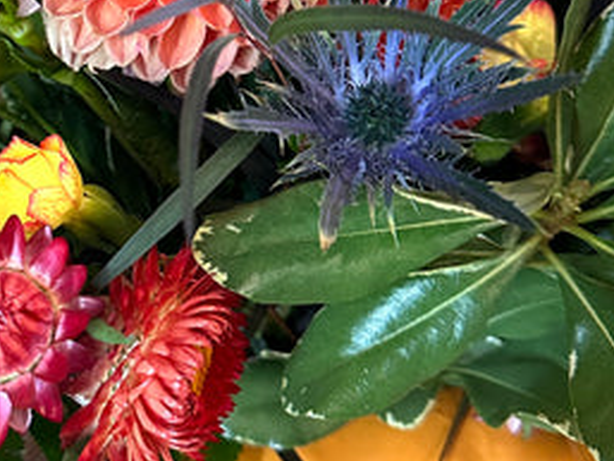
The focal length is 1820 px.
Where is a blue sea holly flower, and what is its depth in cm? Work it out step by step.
Position in the image: (395, 101)
Edges: (235, 125), (562, 77)
Apparent span = √((562 − 235)² + (125 − 77)²) = 331 px
True span ≈ 8.3 cm
Distance from the camera = focal length × true span ÷ apparent span = 1820 × 8.3 ÷ 331 = 45.6 cm
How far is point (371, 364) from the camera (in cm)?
47.8
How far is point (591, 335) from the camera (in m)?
0.481
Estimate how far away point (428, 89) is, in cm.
45.8
